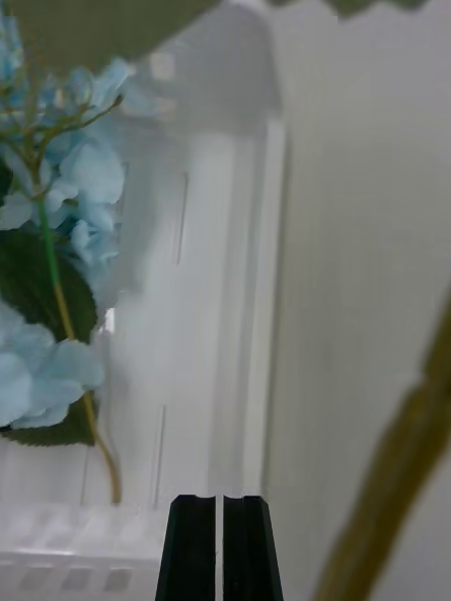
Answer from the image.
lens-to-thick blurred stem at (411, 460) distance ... 11.9 in
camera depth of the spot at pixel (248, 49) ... 13.1 in
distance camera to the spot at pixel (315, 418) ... 11.9 in
